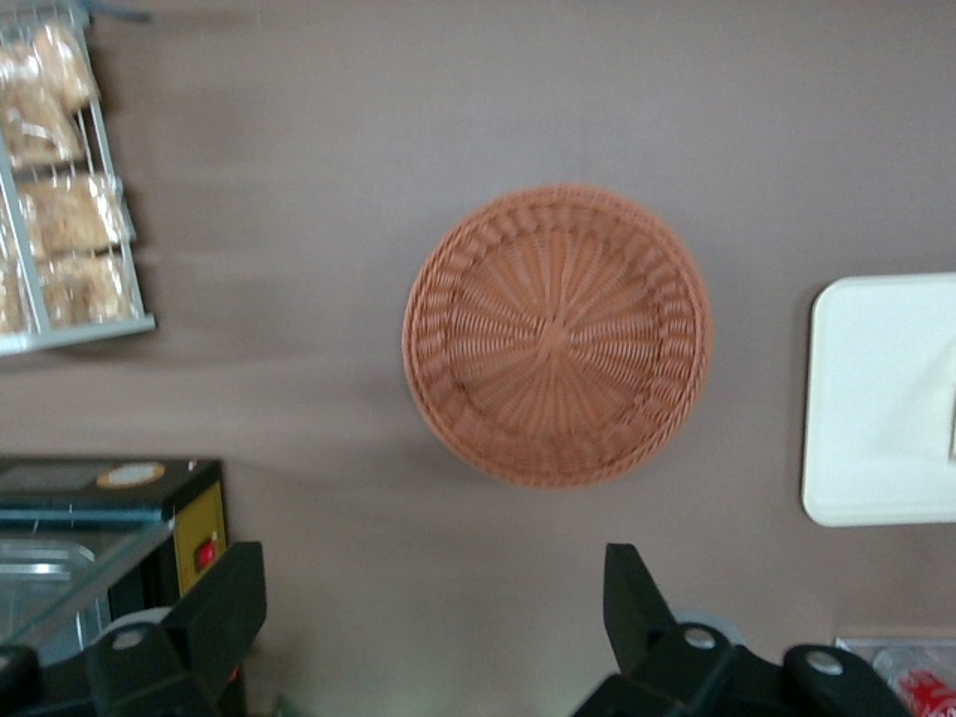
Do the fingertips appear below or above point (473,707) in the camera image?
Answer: above
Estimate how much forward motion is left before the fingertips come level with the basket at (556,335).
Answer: approximately 17.2 inches
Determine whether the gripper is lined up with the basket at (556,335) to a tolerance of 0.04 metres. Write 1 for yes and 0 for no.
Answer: 0
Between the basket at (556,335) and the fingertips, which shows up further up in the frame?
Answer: the basket at (556,335)
